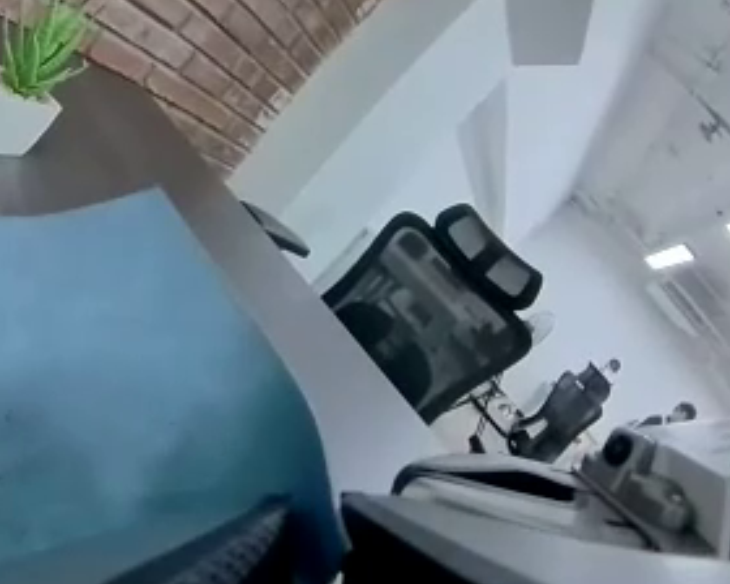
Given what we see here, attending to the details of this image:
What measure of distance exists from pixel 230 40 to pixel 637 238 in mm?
5267

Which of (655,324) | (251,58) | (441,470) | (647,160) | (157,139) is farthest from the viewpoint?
(655,324)

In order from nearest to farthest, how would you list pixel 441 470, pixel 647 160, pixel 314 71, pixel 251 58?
pixel 441 470 → pixel 251 58 → pixel 314 71 → pixel 647 160

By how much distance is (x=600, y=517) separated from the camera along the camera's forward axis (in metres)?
0.152

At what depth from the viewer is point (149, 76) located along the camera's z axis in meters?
0.622

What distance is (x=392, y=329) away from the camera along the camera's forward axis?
1.073 metres

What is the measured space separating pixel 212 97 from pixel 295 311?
622mm

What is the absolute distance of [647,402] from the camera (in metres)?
4.156

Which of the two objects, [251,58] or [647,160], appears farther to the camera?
[647,160]

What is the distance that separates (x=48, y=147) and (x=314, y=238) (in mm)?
893

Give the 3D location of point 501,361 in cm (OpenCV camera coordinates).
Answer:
(38.0, 18.8, 106.4)

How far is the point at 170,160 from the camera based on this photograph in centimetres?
45.9

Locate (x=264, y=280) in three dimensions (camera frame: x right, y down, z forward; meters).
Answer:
(-0.106, -0.013, 0.409)

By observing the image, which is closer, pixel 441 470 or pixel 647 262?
pixel 441 470

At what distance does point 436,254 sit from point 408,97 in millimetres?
443

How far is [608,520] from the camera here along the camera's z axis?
0.496ft

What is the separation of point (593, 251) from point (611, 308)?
2.388ft

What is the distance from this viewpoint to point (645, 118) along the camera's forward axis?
3362mm

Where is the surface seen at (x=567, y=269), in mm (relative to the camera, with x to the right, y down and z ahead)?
(2481, -283, 4654)

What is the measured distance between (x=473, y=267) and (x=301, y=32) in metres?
0.771

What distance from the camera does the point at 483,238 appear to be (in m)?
1.179

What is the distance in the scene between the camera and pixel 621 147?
409.9 centimetres

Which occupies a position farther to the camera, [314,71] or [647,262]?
[647,262]
